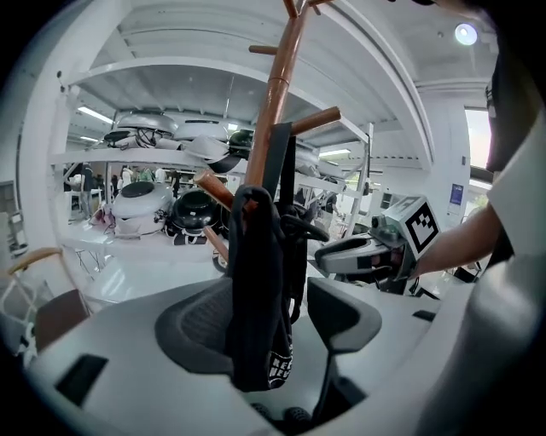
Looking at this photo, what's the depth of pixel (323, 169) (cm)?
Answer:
Approximately 90.9 cm.
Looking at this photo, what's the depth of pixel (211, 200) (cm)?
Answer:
Approximately 74.9 cm.
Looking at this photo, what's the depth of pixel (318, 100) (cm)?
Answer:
Approximately 54.7 cm.
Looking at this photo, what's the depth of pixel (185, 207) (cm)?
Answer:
Approximately 63.7 cm.
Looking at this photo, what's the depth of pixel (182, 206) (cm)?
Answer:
Approximately 64.0 cm.
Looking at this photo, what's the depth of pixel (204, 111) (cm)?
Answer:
Approximately 80.2 cm.
